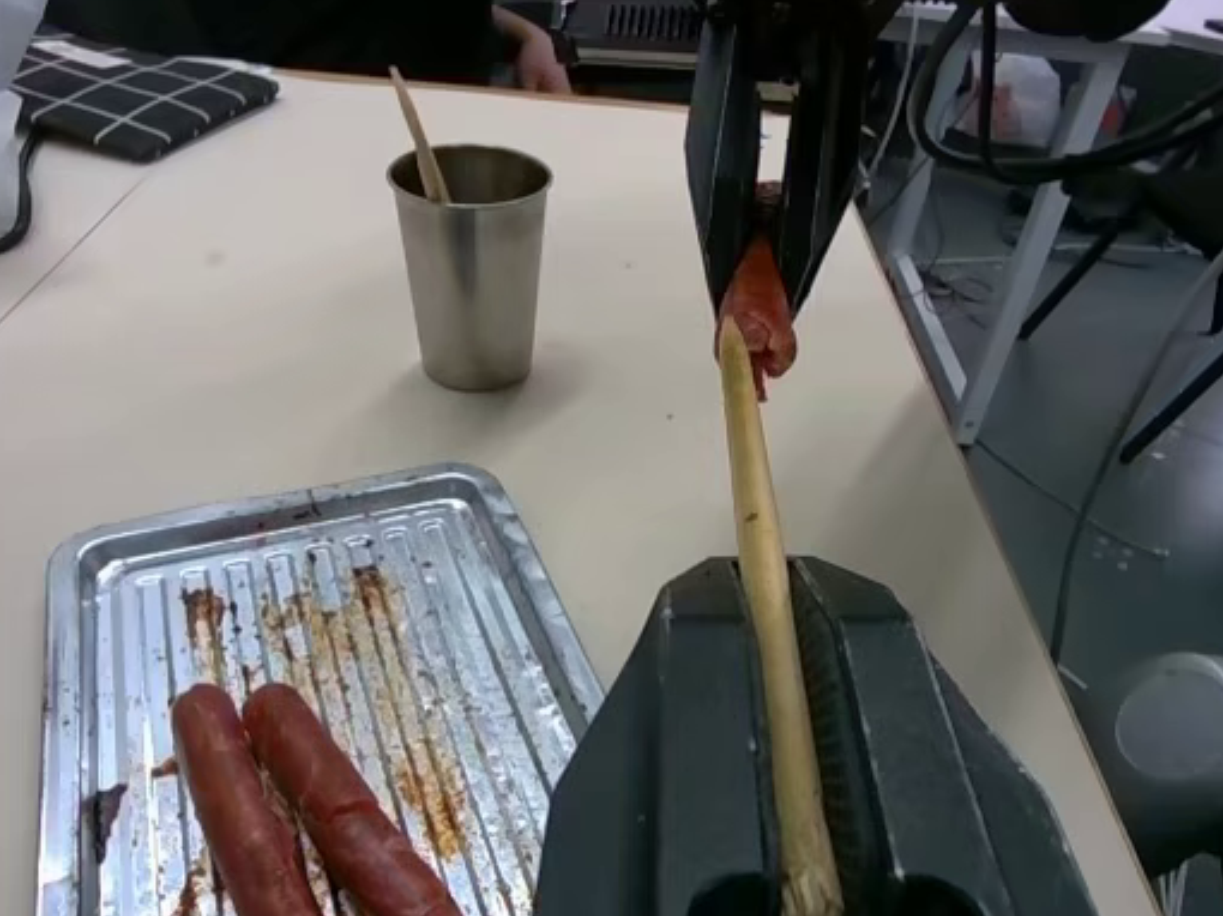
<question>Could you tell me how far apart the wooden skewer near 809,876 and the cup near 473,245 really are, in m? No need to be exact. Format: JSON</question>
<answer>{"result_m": 0.33}</answer>
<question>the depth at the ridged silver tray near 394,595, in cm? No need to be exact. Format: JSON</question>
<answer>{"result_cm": 30}</answer>
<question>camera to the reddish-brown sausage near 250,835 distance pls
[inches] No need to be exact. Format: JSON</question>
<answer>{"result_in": 9}</answer>
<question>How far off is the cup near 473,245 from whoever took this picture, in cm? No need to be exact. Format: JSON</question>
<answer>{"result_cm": 36}</answer>
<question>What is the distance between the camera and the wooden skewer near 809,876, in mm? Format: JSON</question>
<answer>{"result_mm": 65}</answer>
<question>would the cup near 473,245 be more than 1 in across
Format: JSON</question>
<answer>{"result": true}</answer>
